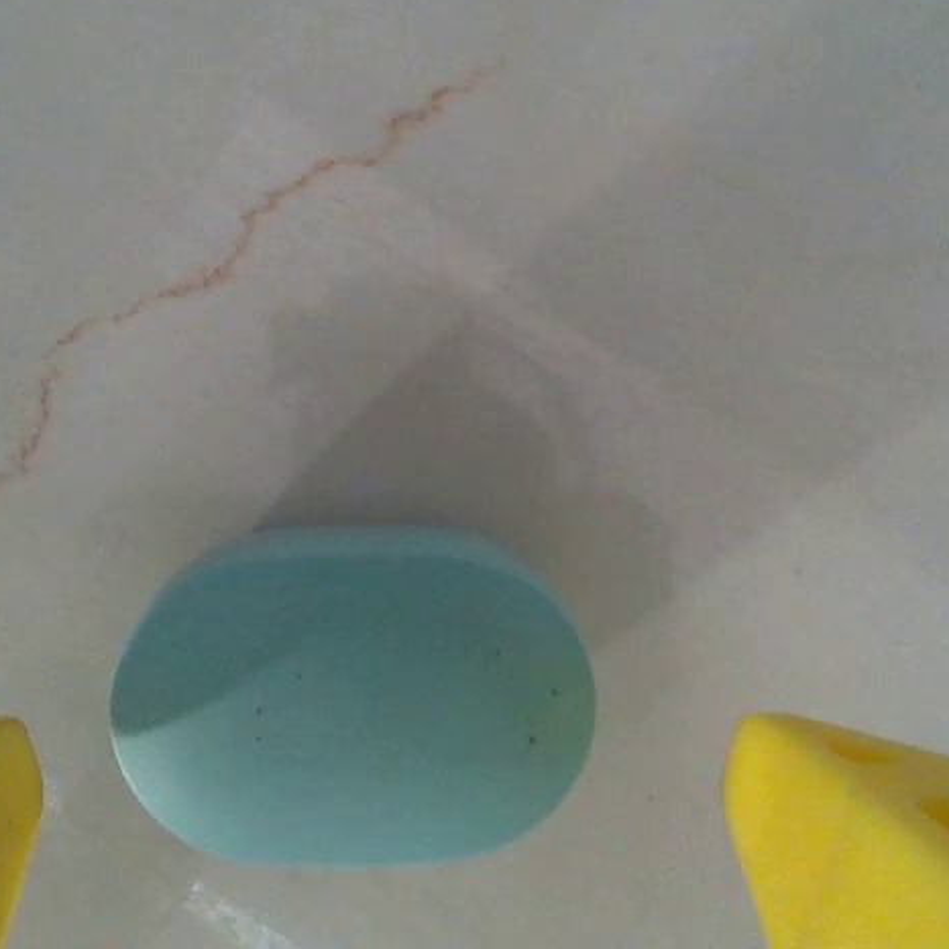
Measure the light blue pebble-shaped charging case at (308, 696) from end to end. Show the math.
Actual size ~ 5.8 cm
Edge pixels: (113, 696), (593, 696)
Size in the image = 593 - 113 = 480 px
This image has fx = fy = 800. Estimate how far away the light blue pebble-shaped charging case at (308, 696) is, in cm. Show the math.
Depth = focal length * actual size / size in the image = 800 * 5.8 / 480 = 9.7 cm
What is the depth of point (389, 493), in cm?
11.8
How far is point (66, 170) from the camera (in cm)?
11.2
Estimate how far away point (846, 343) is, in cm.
11.5
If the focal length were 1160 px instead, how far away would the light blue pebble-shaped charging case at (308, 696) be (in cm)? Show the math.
Depth = focal length * actual size / size in the image = 1160 * 5.8 / 480 = 14.0 cm
